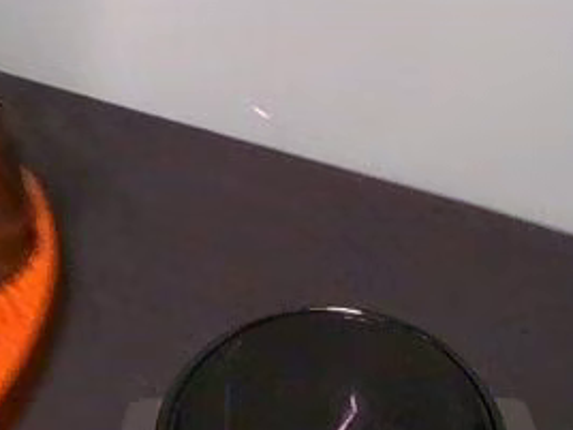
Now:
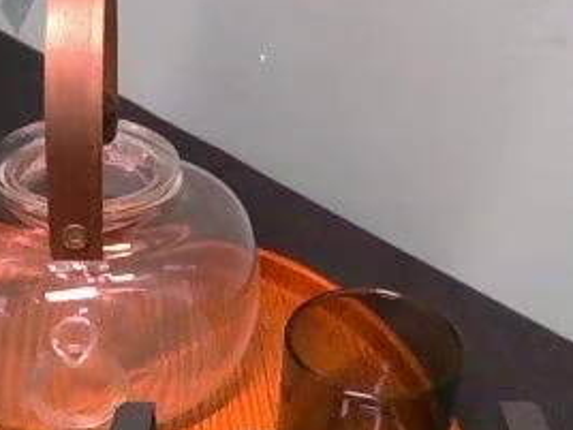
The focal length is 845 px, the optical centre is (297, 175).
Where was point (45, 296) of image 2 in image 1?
out of view
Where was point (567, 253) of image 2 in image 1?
[169, 44]
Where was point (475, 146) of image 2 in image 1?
out of view
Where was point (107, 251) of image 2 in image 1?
out of view
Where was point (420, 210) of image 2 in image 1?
[42, 38]
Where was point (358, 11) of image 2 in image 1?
out of view
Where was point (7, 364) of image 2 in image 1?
out of view
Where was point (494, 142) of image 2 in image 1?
out of view
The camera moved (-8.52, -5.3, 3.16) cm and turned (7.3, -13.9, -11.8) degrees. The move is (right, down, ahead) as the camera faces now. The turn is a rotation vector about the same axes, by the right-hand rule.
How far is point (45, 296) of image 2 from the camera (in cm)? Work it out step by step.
In image 1: out of view, so can't triangulate
Depth ~ 30.1 cm
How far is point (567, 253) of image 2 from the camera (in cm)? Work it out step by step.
In image 1: (169, 44)
Lens distortion: small
Corrected for the turn = (169, 44) rotated by (-7.3, 13.9, 11.8) degrees = (392, 151)
Parallax in x = 392 - 567 = -175 px
Pixels from centre = 392 - 297 = 95 px
Depth = (focal length * move right - pixels from centre * move ahead) / parallax = (845 * (-8.52) - 95 * 3.16) / (-175) = (-7199.4 - 300.2) / (-175) = -7499.6 / (-175) = 42.9 cm
